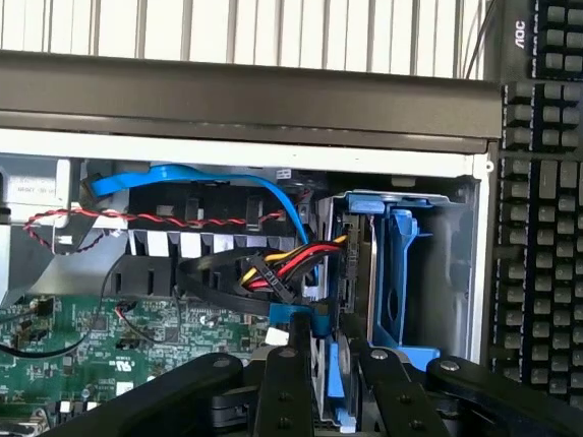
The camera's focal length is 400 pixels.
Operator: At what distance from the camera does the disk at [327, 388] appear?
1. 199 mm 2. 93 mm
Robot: 1
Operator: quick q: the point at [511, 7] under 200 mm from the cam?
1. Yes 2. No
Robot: 2
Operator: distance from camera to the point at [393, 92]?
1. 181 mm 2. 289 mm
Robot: 1
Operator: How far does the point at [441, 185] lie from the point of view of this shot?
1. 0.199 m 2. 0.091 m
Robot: 1
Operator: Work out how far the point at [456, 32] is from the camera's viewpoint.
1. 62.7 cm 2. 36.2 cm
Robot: 2
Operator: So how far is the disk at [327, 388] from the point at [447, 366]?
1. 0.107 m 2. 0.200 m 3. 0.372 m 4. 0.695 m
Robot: 1
